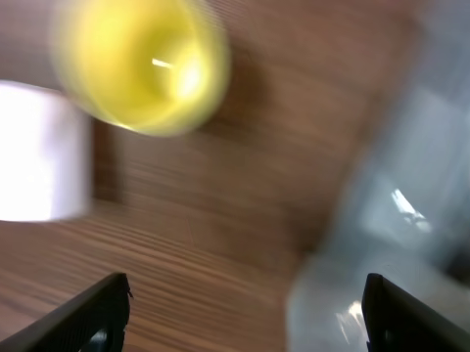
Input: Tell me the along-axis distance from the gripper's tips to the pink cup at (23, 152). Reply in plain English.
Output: Around 5.2 inches to go.
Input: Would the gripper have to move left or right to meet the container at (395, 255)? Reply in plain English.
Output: Right!
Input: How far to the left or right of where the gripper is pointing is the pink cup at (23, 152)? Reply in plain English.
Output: Around 6.1 inches to the left.
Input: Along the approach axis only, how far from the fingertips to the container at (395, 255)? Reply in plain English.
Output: I'd say 6.1 inches.
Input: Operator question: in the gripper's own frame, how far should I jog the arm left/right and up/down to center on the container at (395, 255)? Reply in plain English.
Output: It's 5.3 inches to the right and 4.7 inches down in the gripper's frame.
